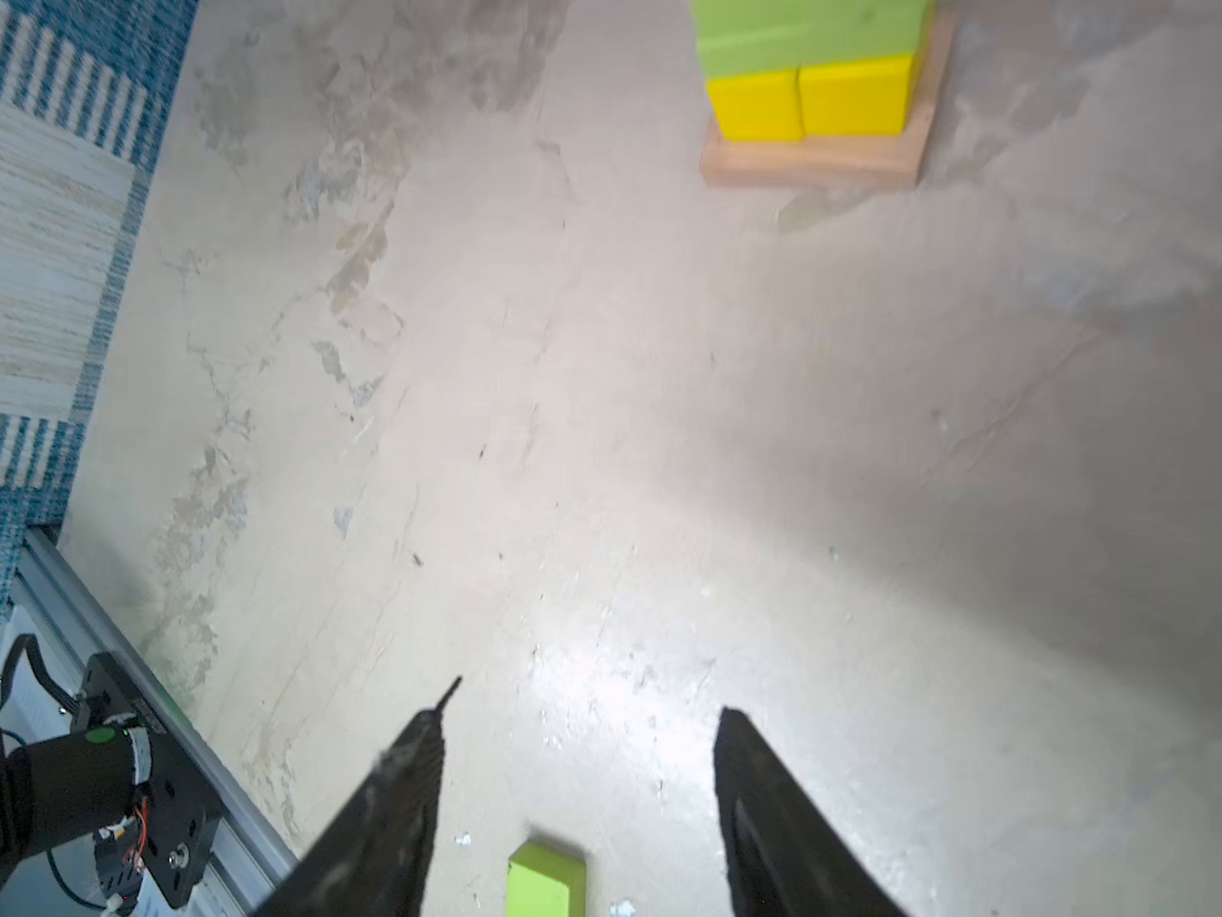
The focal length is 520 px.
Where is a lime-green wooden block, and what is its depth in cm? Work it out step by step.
Location: (544, 876)
Endpoints: (507, 879), (586, 879)
Span in pixels = 586 - 507 = 79 px
True span: about 3.2 cm
Depth = focal length * true span / span in pixels = 520 * 3.2 / 79 = 21.1 cm
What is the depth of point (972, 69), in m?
0.173
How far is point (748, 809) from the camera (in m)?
0.077
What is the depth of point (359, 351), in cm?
30.9
